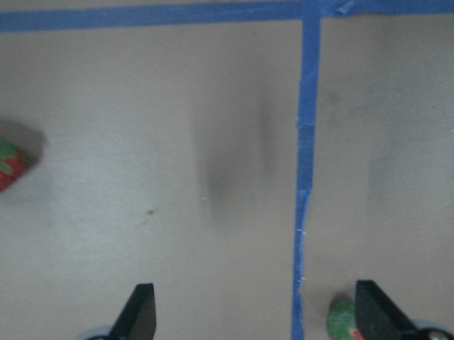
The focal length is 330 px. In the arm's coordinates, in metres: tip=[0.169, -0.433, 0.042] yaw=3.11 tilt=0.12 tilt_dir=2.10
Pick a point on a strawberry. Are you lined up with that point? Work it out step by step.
Strawberry: at (11, 161)
Going straight down, the gripper lands at: (243, 247)
Error right in the image ≈ -0.118 m
Error up in the image ≈ 0.064 m
Image right, in the arm's axes = (cos(yaw), sin(yaw)) = (cos(3.11), sin(3.11)) = (-1.000, 0.032)
Image up, in the arm's axes = (-sin(yaw), cos(yaw)) = (-0.032, -1.000)
Move = error right × image right + error up × image up = -0.118 × (-1.000, 0.032) + 0.064 × (-0.032, -1.000) = (0.116, -0.068) m
Goal = tip + move = (0.169, -0.433) + (0.116, -0.068) = (0.285, -0.501) m
Length of the move = √(0.116² + (-0.068)²) = 0.134 m
Lined up (within 0.02 m)? 0.134 ≥ 0.02, so no
